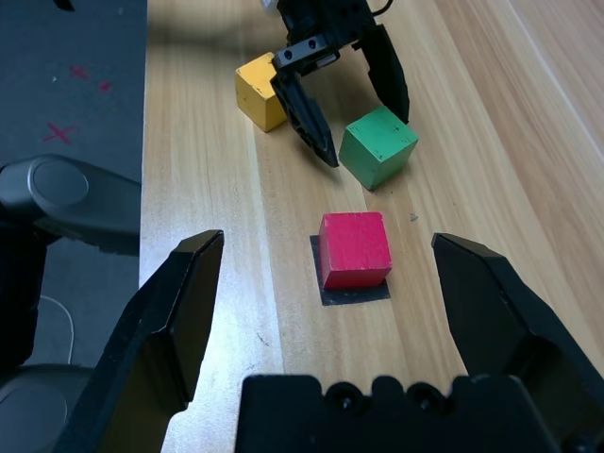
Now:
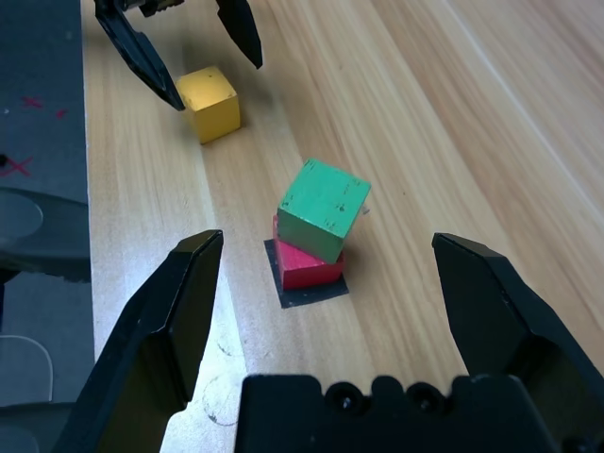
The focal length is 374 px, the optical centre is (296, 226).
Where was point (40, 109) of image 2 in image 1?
[85, 80]
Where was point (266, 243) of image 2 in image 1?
[312, 238]
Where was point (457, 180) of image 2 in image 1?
[510, 196]
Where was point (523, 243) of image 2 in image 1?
[574, 268]
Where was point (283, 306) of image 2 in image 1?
[324, 303]
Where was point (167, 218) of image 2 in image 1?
[216, 203]
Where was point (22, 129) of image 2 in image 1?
[67, 98]
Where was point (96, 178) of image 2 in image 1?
[151, 156]
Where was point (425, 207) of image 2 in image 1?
[474, 220]
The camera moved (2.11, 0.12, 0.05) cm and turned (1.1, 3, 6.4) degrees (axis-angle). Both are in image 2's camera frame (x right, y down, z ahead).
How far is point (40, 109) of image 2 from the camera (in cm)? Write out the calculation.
Match in image 1: (85, 80)
Lens distortion: small
With the camera's turn undone = (85, 80) rotated by (-1.1, -3, -6.4) degrees = (45, 110)
Shift in x = 45 − 40 = 5 px, too small to triangulate
Depth ≈ 129.4 cm
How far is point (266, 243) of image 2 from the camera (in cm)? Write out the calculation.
Match in image 1: (312, 238)
Lens distortion: small
With the camera's turn undone = (312, 238) rotated by (-1.1, -3, -6.4) degrees = (294, 244)
Shift in x = 294 − 266 = 28 px
Pixels from centre = 294 − 296 = -2 px
Depth = (focal length × move right − pixels from centre × move ahead) / shift = (374 × 2.11 − (-2) × 0.05) / 28 = (789.14 − (-0.1)) / 28 = 789.24 / 28 = 28.2 cm
